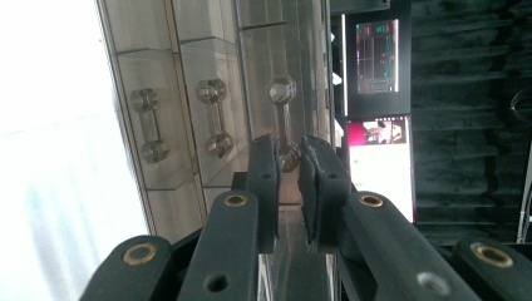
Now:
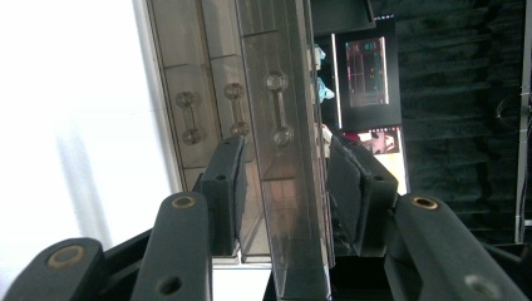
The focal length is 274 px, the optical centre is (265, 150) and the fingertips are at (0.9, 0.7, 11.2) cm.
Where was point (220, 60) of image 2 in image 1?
[193, 45]
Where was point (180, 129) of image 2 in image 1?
[139, 140]
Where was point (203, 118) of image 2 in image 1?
[170, 126]
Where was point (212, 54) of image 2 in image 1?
[182, 36]
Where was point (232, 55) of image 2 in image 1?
[211, 38]
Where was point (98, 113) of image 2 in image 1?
out of view
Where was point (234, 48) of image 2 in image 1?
[213, 28]
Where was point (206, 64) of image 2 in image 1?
[173, 49]
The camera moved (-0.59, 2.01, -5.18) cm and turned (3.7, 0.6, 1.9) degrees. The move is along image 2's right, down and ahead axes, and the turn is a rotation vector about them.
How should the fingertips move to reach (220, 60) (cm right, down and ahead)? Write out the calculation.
Match in image 1: (193, 45)
Lens distortion: small
With the camera's turn undone = (193, 45) rotated by (-3.7, -0.6, -1.9) degrees = (188, 67)
Shift in x = 188 - 220 = -32 px
Pixels from centre = 188 - 265 = -77 px
Depth = (focal length * move right - pixels from centre * move ahead) / shift = (274 * (-0.59) - (-77) * (-5.18)) / (-32) = (-161.66 - 398.86) / (-32) = -560.52 / (-32) = 17.5 cm
Right of the camera = (x - centre x) * depth / focal length = (220 - 265) * 17.5 / 274 = -2.9 cm
Down from the camera = (y - centre y) * depth / focal length = (60 - 150) * 17.5 / 274 = -5.7 cm
Offset = (right, down, depth) - fingertips = (-2.9, -5.7, 17.5) - (0.9, 0.7, 11.2) = (-3.8, -6.4, 6.3) cm
Between the fingers? no
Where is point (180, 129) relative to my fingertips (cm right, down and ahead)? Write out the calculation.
Match in image 1: (139, 140)
Lens distortion: small
With the camera's turn undone = (139, 140) rotated by (-3.7, -0.6, -1.9) degrees = (136, 162)
Shift in x = 136 - 180 = -44 px
Pixels from centre = 136 - 265 = -129 px
Depth = (focal length * move right - pixels from centre * move ahead) / shift = (274 * (-0.59) - (-129) * (-5.18)) / (-44) = (-161.66 - 668.22) / (-44) = -829.88 / (-44) = 18.9 cm
Right of the camera = (x - centre x) * depth / focal length = (180 - 265) * 18.9 / 274 = -5.9 cm
Down from the camera = (y - centre y) * depth / focal length = (129 - 150) * 18.9 / 274 = -1.4 cm
Offset = (right, down, depth) - fingertips = (-5.9, -1.4, 18.9) - (0.9, 0.7, 11.2) = (-6.8, -2.1, 7.7) cm
Between the fingers? no
